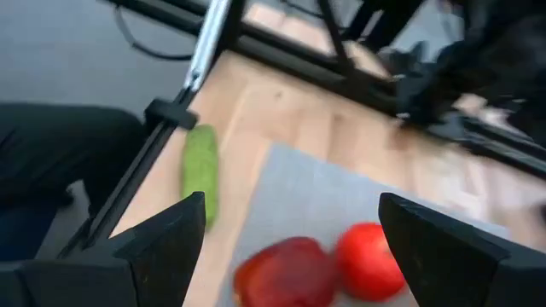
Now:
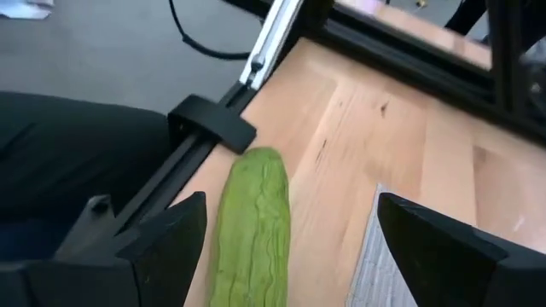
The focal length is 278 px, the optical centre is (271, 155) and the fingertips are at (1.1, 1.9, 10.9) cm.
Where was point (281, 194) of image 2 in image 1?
[215, 149]
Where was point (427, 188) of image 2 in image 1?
[301, 141]
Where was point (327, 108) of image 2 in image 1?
[242, 98]
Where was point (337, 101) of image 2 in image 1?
[249, 93]
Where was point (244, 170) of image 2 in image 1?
[194, 138]
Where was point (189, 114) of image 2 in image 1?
[157, 111]
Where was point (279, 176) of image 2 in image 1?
[212, 138]
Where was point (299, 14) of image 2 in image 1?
[221, 35]
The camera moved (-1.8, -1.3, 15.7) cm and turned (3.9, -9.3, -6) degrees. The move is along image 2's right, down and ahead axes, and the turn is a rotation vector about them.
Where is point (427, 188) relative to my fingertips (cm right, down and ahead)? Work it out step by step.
In image 1: (301, 141)
Lens distortion: small
Without the rotation = (301, 141) rotated by (-3.9, 9.3, 6) degrees = (348, 166)
Disparity in x = 348 - 427 = -79 px
Pixels from centre = 348 - 271 = 77 px
Depth = (focal length × move right - pixels from centre × move ahead) / disparity = (278 × (-1.8) - 77 × 15.7) / (-79) = (-500.4 - 1208.9) / (-79) = -1709.3 / (-79) = 21.6 cm
Right of the camera ≈ 12.3 cm
Down from the camera ≈ 2.6 cm
Offset = (right, down, depth) - fingertips = (12.3, 2.6, 21.6) - (1.1, 1.9, 10.9) = (11.2, 0.7, 10.7) cm
Between the fingers? no
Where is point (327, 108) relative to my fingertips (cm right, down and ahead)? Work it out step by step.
In image 1: (242, 98)
Lens distortion: small
Without the rotation = (242, 98) rotated by (-3.9, 9.3, 6) degrees = (292, 117)
Disparity in x = 292 - 327 = -35 px
Pixels from centre = 292 - 271 = 21 px
Depth = (focal length × move right - pixels from centre × move ahead) / disparity = (278 × (-1.8) - 21 × 15.7) / (-35) = (-500.4 - 329.7) / (-35) = -830.1 / (-35) = 23.7 cm
Right of the camera = (x - centre x) × depth / focal length = (327 - 271) × 23.7 / 278 = 4.8 cm
Down from the camera = (y - centre y) × depth / focal length = (108 - 155) × 23.7 / 278 = -4.0 cm
Offset = (right, down, depth) - fingertips = (4.8, -4.0, 23.7) - (1.1, 1.9, 10.9) = (3.7, -5.9, 12.8) cm
Between the fingers? no
